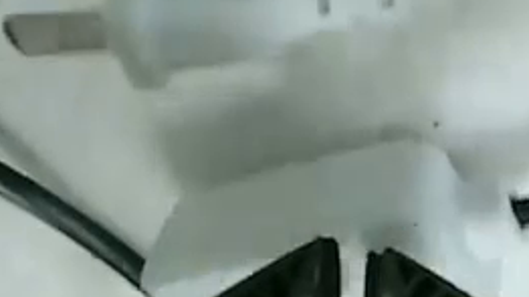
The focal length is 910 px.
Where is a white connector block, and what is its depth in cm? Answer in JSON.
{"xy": [392, 192], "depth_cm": 13.1}
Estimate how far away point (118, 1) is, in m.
0.126
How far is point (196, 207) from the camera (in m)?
0.150
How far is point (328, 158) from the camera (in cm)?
14.2
